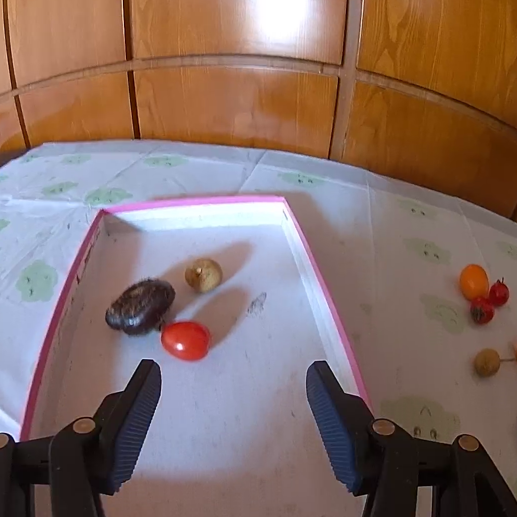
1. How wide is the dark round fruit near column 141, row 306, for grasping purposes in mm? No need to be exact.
44 mm
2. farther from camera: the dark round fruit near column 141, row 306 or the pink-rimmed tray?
the dark round fruit
